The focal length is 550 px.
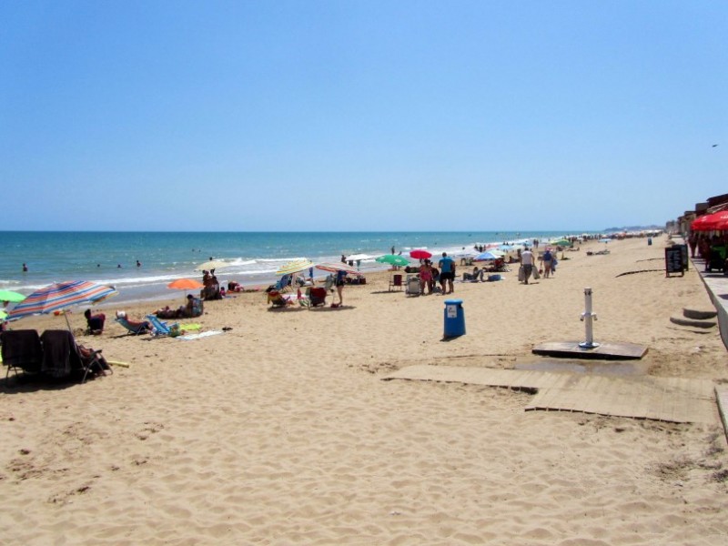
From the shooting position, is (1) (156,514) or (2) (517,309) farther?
(2) (517,309)

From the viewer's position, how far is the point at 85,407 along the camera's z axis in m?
6.82

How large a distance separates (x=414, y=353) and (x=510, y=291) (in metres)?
8.94

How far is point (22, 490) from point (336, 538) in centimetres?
283

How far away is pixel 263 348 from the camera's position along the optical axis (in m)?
9.98

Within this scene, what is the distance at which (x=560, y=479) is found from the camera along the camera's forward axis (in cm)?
414

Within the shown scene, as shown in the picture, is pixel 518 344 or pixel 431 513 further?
pixel 518 344

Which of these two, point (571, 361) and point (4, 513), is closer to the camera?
point (4, 513)

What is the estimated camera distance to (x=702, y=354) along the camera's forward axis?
743 centimetres

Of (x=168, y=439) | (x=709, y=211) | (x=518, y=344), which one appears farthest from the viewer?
(x=709, y=211)

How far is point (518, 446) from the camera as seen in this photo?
4793 millimetres

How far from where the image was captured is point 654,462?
4297mm

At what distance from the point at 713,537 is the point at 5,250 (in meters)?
78.5

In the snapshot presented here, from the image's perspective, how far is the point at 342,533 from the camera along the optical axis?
3607 millimetres

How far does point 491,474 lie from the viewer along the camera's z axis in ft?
14.1

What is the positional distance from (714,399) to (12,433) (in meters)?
7.37

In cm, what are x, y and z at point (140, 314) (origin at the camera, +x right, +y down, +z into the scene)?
(-690, 128, 1695)

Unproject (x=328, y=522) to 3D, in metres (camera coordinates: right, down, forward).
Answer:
(-0.25, 1.71, 3.76)

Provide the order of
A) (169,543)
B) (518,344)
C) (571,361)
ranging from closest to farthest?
1. (169,543)
2. (571,361)
3. (518,344)

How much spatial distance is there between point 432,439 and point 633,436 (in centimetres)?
175

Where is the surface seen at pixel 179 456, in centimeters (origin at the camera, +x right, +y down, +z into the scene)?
(-171, 170, 509)

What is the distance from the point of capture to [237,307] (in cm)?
1706

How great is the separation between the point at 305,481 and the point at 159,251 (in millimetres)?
71610
